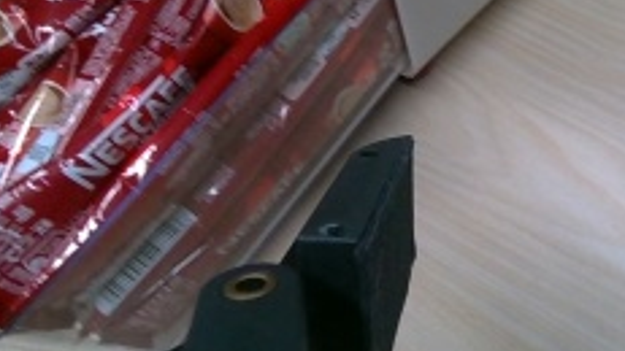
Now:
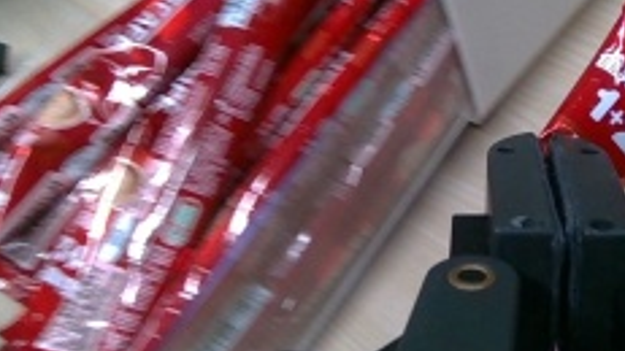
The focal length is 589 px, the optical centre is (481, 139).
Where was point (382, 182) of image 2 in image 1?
[315, 120]
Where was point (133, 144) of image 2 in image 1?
[61, 68]
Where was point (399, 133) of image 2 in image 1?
[332, 73]
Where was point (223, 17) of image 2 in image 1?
out of view
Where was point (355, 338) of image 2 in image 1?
hidden
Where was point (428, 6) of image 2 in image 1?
out of view
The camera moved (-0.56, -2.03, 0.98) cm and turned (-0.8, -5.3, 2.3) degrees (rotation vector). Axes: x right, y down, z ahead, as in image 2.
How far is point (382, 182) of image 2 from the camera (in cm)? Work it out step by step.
Match in image 1: (315, 120)
Lens distortion: small
With the camera's turn undone = (315, 120) rotated by (0.8, 5.3, -2.3) degrees = (372, 118)
Disparity in y = 118 - 182 = -64 px
Pixels from centre = 118 - 139 = -21 px
Depth = (focal length · move down - pixels from centre · move ahead) / disparity = (589 · (-2.03) - (-21) · 0.98) / (-64) = (-1195.67 - (-20.58)) / (-64) = -1175.09 / (-64) = 18.4 cm
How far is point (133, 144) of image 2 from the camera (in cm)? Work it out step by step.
Match in image 1: (61, 68)
Lens distortion: small
With the camera's turn undone = (61, 68) rotated by (0.8, 5.3, -2.3) degrees = (135, 79)
Disparity in y = 79 - 144 = -65 px
Pixels from centre = 79 - 139 = -60 px
Depth = (focal length · move down - pixels from centre · move ahead) / disparity = (589 · (-2.03) - (-60) · 0.98) / (-65) = (-1195.67 - (-58.8)) / (-65) = -1136.87 / (-65) = 17.5 cm
